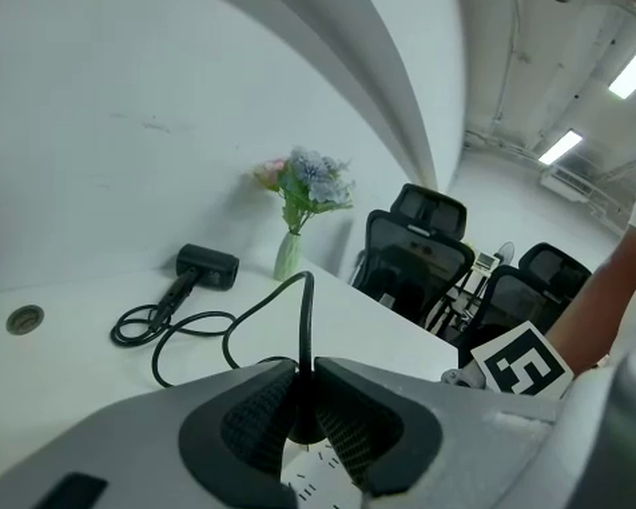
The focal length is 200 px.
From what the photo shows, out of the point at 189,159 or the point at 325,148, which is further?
the point at 325,148

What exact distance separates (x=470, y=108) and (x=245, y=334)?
14.867 feet

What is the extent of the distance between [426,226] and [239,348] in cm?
86.0

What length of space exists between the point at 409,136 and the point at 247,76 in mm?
1155

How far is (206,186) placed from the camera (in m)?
0.399

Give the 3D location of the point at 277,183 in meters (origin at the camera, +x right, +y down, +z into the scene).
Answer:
(-0.088, -0.155, 0.421)

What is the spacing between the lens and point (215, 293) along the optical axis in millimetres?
386

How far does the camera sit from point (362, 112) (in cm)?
74.8

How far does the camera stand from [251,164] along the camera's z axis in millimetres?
469

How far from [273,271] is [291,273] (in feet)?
0.217

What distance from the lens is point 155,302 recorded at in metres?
0.294

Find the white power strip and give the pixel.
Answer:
[324, 508]

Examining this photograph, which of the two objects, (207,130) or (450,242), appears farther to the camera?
(450,242)

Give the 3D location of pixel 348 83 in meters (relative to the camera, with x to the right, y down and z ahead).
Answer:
(0.116, -0.621, 0.603)

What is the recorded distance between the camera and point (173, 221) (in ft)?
1.210

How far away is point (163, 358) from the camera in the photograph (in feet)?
0.701

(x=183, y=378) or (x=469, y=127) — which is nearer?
(x=183, y=378)

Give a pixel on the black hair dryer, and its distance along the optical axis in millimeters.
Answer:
[207, 265], 370 millimeters

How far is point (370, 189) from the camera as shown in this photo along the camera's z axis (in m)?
1.103
